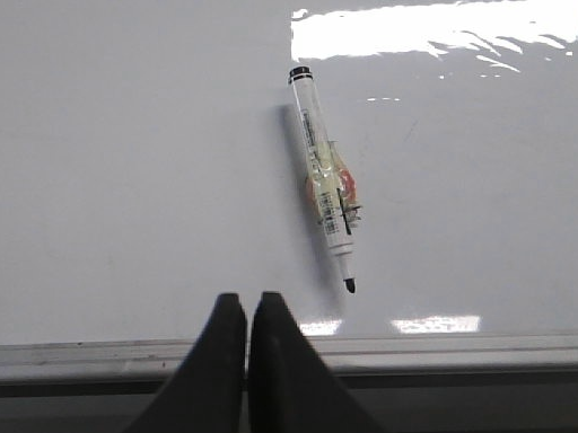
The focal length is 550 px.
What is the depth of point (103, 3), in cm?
37.9
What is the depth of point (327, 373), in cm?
8.1
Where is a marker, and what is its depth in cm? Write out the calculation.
Location: (332, 188)
Edges: (290, 72), (353, 249)
Apparent size = sqrt((353 - 290)^2 + (249 - 72)^2) = 188 px
True size ≈ 11.4 cm
Distance = focal length * true size / apparent size = 550 * 11.4 / 188 = 33.4 cm
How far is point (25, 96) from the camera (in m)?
0.358
